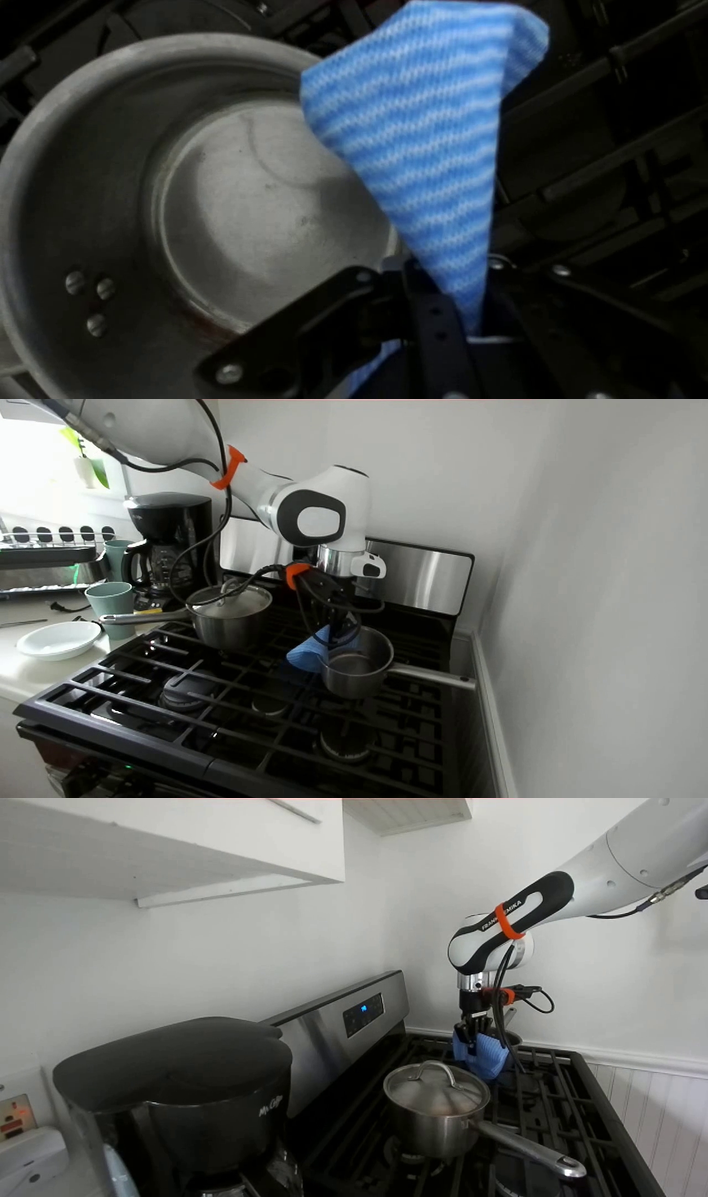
Compute the depth of the blue striped cloth at (420, 121) in camera coordinates.
a: 10.9 cm b: 6.4 cm
=> a
Report the depth value at the spot at pixel (507, 15).
a: 39.9 cm b: 20.5 cm c: 5.4 cm d: 10.5 cm
=> d
I want the depth gap: how far behind the spot at pixel (406, 263) is the spot at pixel (560, 79)?
a: 8.3 cm b: 14.0 cm
=> a
Give me the range from the camera to the spot at pixel (34, 190).
a: 13.2 cm b: 6.4 cm
=> a
From the camera's point of view, which is nearer: the spot at pixel (344, 294) or the spot at pixel (223, 362)?
a: the spot at pixel (223, 362) b: the spot at pixel (344, 294)
=> a
